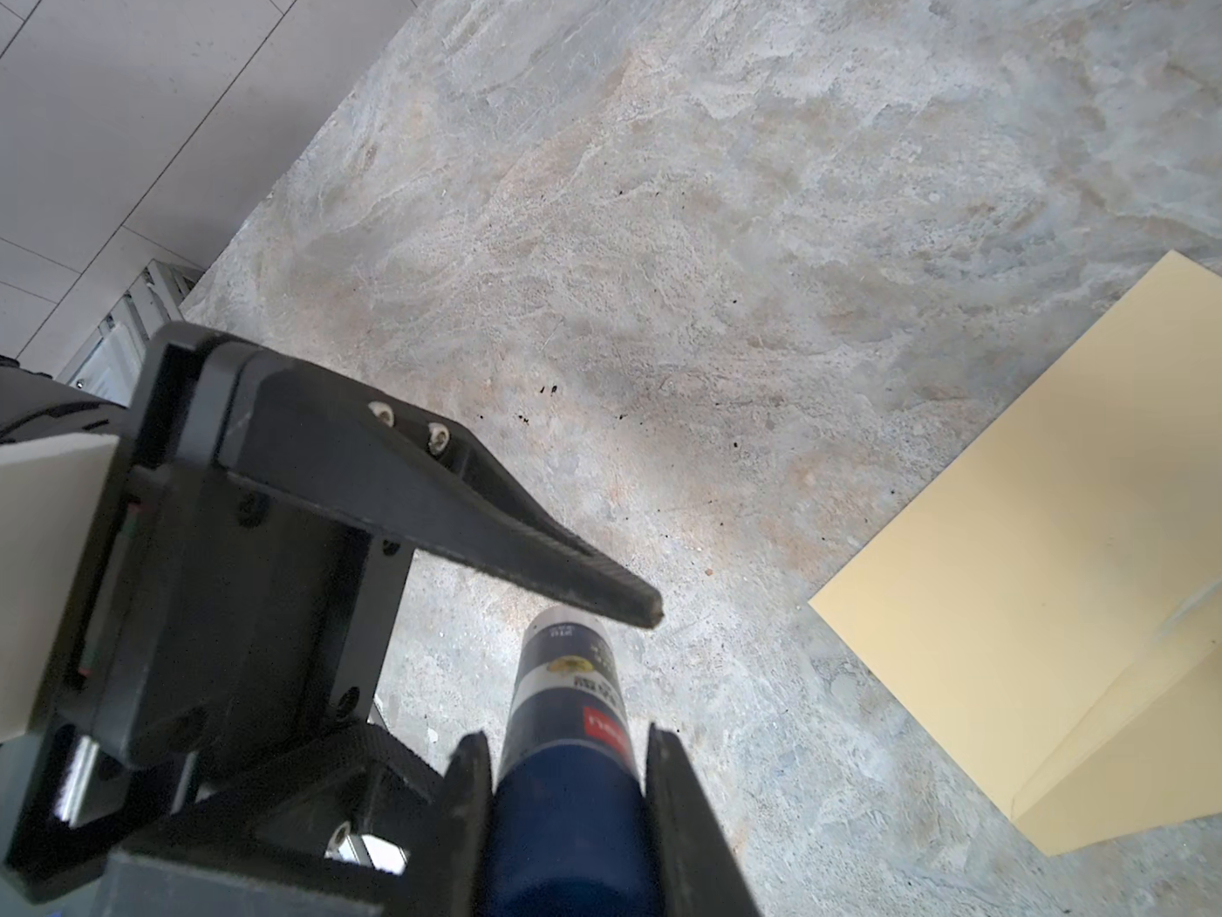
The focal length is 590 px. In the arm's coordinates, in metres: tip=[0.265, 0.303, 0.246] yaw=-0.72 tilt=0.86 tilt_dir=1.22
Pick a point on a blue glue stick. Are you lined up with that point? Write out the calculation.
Blue glue stick: pixel (570, 687)
Going straight down, the gripper lands at: (566, 771)
Gap right in the picture: about -0.001 m
Gap up in the picture: about 0.011 m
Picture right, in the arm's axes = (cos(yaw), sin(yaw)) = (cos(-0.72), sin(-0.72)) = (0.752, -0.659)
Picture up, in the arm's axes = (-sin(yaw), cos(yaw)) = (0.659, 0.752)
Move = gap right * picture right + gap up * picture up = -0.001 * (0.752, -0.659) + 0.011 * (0.659, 0.752) = (0.006, 0.009) m
Goal = tip + move = (0.265, 0.303) + (0.006, 0.009) = (0.271, 0.312) m
Distance to move = sqrt(0.006^2 + 0.009^2) = 0.011 m
Lined up (within 0.02 m)? 0.011 < 0.02, so yes
